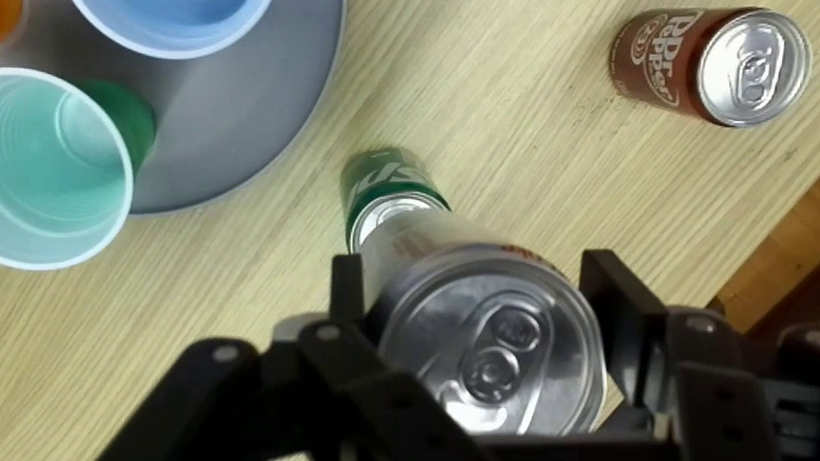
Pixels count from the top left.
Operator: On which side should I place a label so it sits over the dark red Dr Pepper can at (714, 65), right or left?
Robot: Right
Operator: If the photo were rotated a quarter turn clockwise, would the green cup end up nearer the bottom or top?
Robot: Top
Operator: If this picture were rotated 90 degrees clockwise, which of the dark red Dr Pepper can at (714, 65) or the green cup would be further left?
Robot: The green cup
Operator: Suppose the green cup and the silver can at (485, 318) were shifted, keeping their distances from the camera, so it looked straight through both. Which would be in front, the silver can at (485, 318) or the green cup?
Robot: The silver can
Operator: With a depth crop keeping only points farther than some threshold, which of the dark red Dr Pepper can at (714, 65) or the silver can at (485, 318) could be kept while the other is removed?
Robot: The dark red Dr Pepper can
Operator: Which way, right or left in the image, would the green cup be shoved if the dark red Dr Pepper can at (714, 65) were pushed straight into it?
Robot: Left
